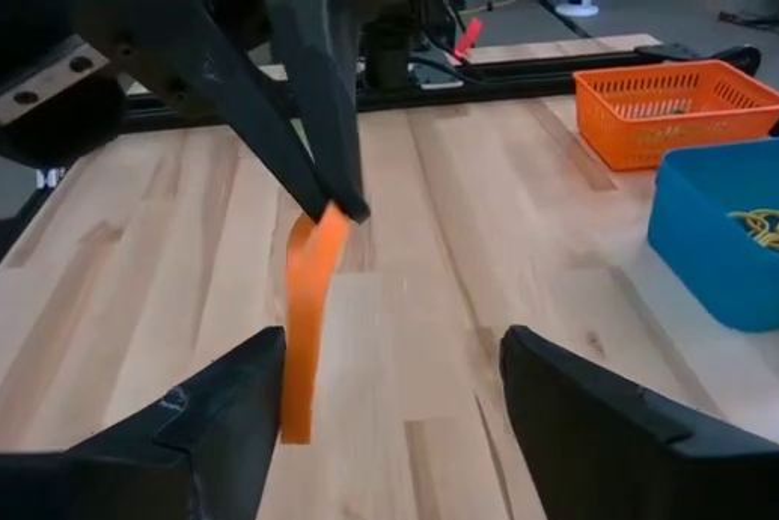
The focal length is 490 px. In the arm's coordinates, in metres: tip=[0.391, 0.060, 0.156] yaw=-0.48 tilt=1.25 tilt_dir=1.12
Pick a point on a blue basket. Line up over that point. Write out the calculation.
Blue basket: pixel (761, 291)
Going straight down, the gripper lands: below the image
Error right in the image ~ 0.215 m
Error up in the image ~ 0.137 m
Image right, in the arm's axes = (cos(yaw), sin(yaw)) = (cos(-0.48), sin(-0.48)) = (0.887, -0.462)
Image up, in the arm's axes = (-sin(yaw), cos(yaw)) = (0.462, 0.887)
Move = error right * image right + error up * image up = 0.215 * (0.887, -0.462) + 0.137 * (0.462, 0.887) = (0.254, 0.022) m
New position = tip + move = (0.391, 0.060) + (0.254, 0.022) = (0.645, 0.082) m
Distance to move = sqrt(0.254**2 + 0.022**2) = 0.255 m
Lined up before the move (within 0.02 m)? 0.255 >= 0.02, so no
